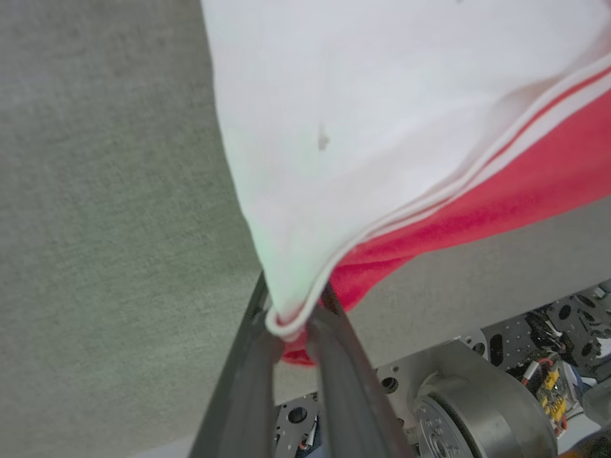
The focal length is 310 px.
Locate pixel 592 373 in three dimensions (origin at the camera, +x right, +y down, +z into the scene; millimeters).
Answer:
(555, 280, 602)

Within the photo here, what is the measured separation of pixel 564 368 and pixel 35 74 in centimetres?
71.7

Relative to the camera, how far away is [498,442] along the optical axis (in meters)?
0.303

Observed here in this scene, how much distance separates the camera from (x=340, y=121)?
4.05 inches

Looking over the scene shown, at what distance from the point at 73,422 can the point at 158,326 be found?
0.219ft

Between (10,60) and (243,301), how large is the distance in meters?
0.109

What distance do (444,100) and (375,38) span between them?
0.032 meters

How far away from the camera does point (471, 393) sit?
1.107ft

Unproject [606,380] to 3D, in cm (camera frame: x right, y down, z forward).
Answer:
(60.3, 30.6, 62.0)

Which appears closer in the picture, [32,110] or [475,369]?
[32,110]

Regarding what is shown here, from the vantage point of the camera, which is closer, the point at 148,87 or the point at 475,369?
the point at 148,87

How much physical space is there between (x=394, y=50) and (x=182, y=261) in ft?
0.337

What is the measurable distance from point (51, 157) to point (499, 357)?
1.850 ft

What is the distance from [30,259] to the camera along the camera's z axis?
0.104 meters

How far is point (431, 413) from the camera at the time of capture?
349mm

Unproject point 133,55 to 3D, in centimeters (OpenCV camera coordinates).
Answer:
(-5.2, -5.3, 9.0)

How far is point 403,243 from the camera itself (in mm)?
128

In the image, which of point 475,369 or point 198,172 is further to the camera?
point 475,369

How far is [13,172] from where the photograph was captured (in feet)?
0.307

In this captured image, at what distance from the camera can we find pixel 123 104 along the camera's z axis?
0.307ft

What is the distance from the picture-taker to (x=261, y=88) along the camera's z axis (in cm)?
9.7
